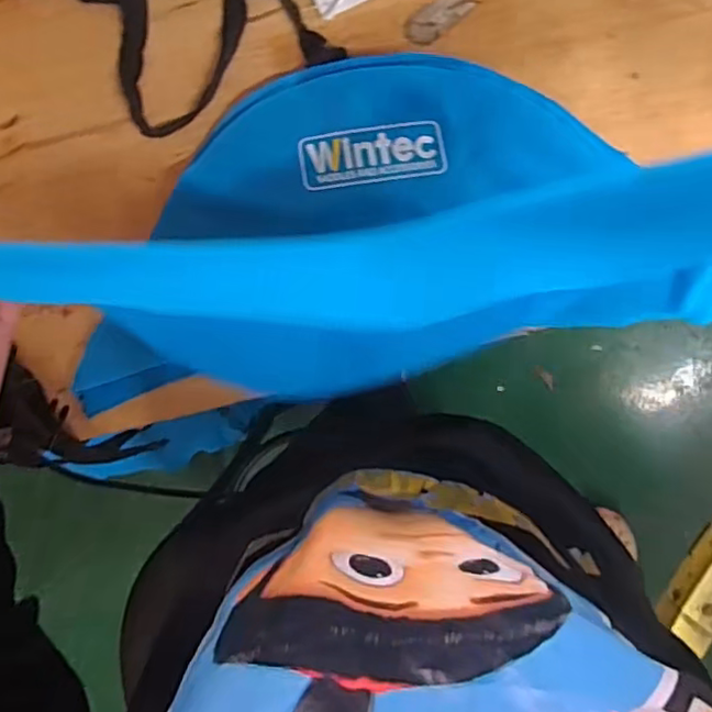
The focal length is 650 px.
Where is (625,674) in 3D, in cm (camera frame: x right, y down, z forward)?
(9.8, 10.9, 25.7)

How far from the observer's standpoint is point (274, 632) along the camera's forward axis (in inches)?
11.39

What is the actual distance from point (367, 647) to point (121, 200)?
473mm

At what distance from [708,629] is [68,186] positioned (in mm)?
753

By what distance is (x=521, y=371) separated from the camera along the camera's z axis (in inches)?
54.44

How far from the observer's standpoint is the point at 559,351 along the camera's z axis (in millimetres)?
1368

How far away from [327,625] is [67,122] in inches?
20.75

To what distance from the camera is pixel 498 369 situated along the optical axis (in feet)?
4.519

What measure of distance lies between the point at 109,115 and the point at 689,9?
1.819 feet

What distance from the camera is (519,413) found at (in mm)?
1402

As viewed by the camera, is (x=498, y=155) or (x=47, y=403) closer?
(x=498, y=155)

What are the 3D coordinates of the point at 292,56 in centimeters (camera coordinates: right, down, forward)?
(-5.9, -28.4, 56.5)

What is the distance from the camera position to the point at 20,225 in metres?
0.612

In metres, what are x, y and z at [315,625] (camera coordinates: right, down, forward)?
(-0.015, 0.103, 0.290)

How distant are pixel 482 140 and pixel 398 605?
38.7 cm

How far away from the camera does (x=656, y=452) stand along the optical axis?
1398 millimetres

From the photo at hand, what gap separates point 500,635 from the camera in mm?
283

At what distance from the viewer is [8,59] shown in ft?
1.944

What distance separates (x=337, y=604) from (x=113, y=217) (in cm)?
44.1
